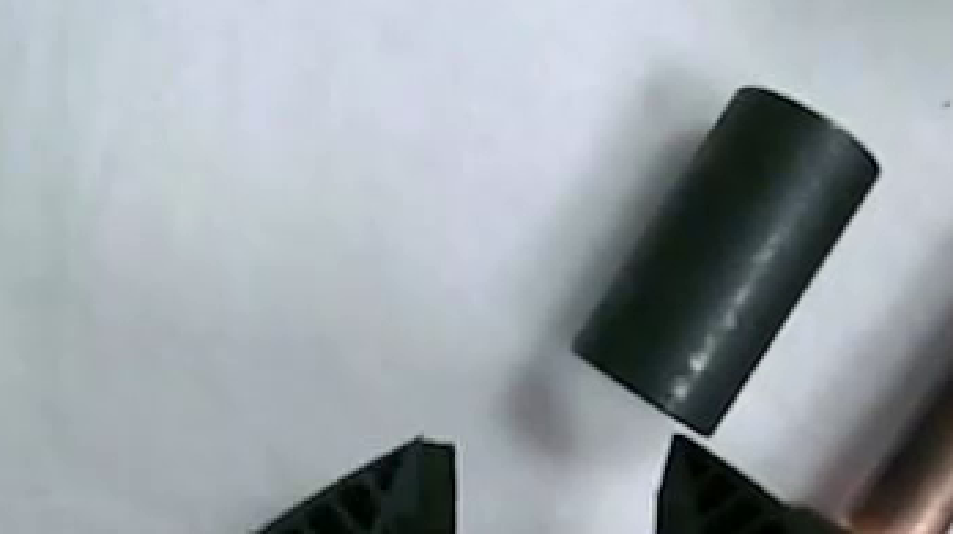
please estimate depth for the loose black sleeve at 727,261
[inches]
5.1
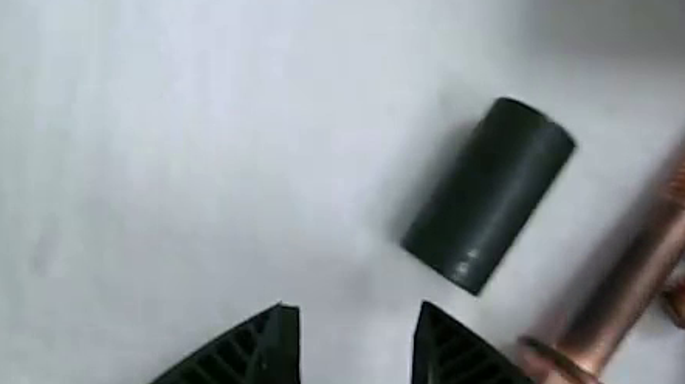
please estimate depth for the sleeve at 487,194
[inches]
5.1
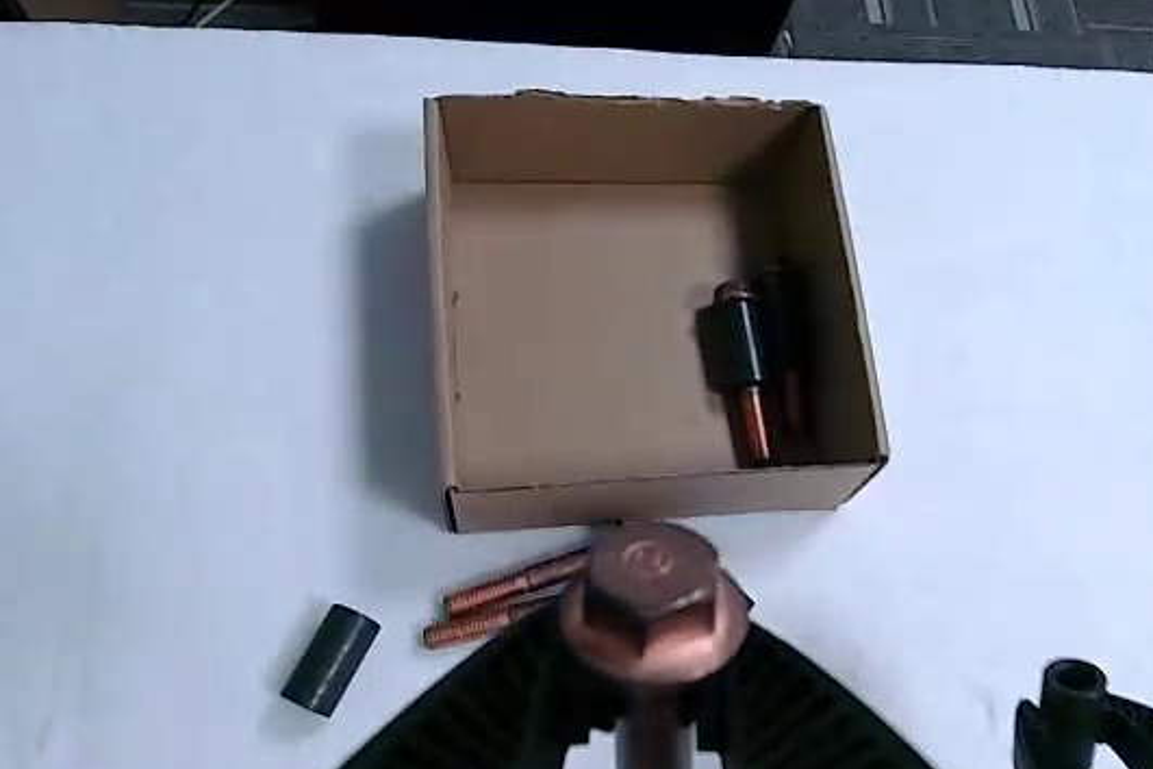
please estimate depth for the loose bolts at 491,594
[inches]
13.9
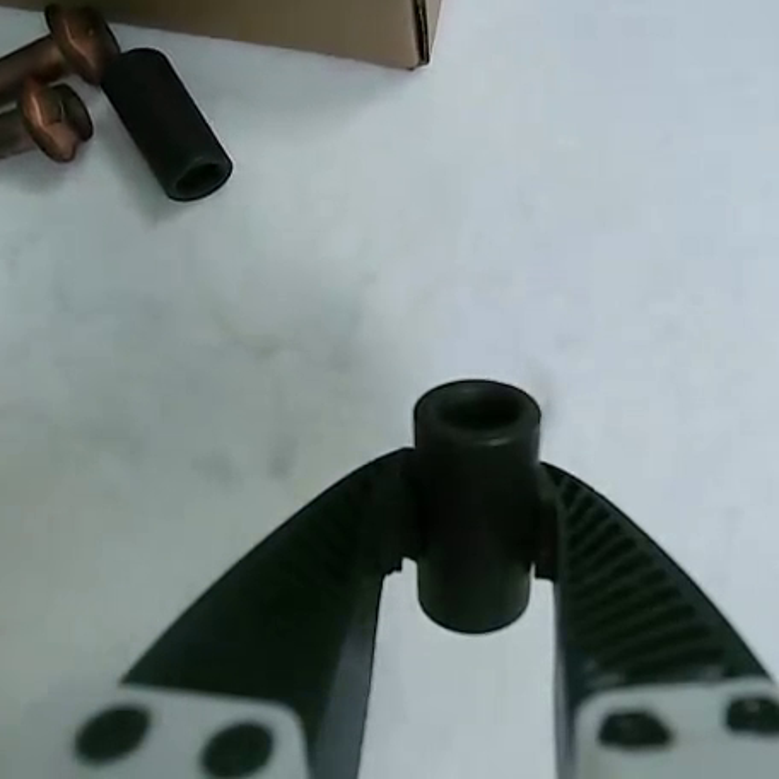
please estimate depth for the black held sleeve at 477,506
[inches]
4.8
